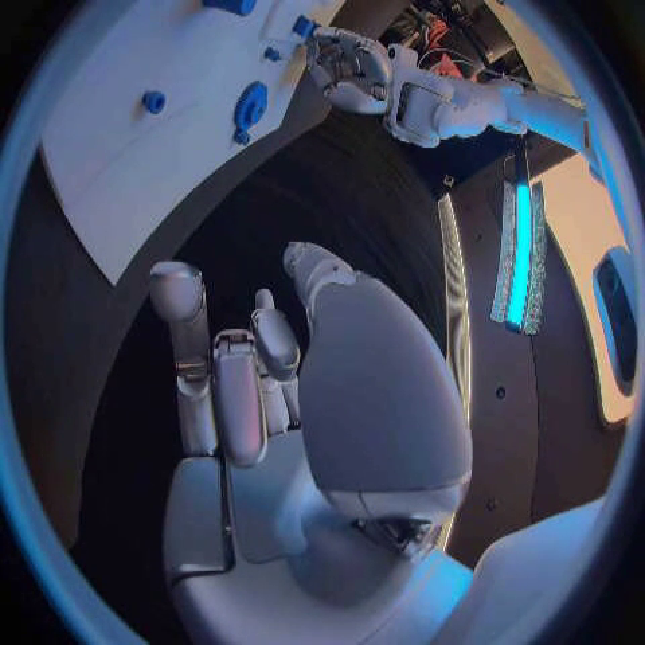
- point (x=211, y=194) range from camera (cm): 27.0
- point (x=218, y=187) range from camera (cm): 27.8
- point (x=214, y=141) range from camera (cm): 17.3
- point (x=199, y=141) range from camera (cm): 14.8
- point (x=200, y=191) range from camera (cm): 23.4
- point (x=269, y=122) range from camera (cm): 26.4
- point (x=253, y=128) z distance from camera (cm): 23.3
